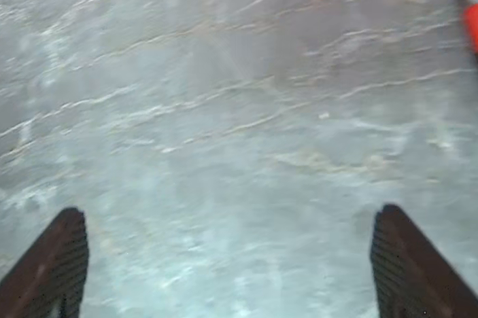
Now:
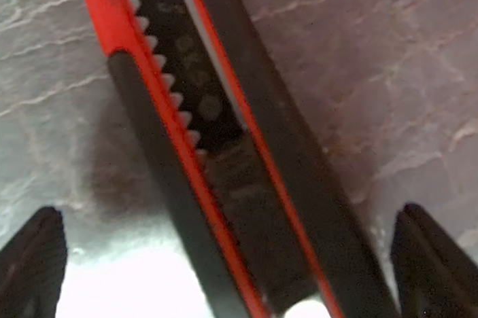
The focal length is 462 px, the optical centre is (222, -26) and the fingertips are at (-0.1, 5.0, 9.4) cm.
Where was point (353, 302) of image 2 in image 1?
out of view
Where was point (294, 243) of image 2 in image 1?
out of view
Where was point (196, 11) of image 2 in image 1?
out of view
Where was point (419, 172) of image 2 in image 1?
out of view
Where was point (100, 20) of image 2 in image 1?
[477, 31]
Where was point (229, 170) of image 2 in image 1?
out of view
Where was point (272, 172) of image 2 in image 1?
out of view
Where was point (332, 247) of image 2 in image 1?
out of view
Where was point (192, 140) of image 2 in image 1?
out of view
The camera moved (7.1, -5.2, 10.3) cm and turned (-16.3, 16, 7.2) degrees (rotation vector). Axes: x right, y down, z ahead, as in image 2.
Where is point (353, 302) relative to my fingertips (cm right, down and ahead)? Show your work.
Same point in image 1: out of view, so can't triangulate
Estimated depth ≈ 9.4 cm
Right of the camera ≈ 2.7 cm
Down from the camera ≈ 6.3 cm
From the fingertips = (right, down, depth) - fingertips = (2.7, 6.3, 9.4) - (-0.1, 5.0, 9.4) = (2.8, 1.3, 0.0) cm
Is that point where the fingertips would close? maybe
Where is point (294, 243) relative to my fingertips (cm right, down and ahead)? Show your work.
Same point in image 1: out of view, so can't triangulate
Estimated depth ≈ 9.4 cm
Right of the camera ≈ 1.5 cm
Down from the camera ≈ 5.1 cm
From the fingertips = (right, down, depth) - fingertips = (1.5, 5.1, 9.4) - (-0.1, 5.0, 9.4) = (1.6, 0.1, 0.0) cm
Is that point where the fingertips would close? yes
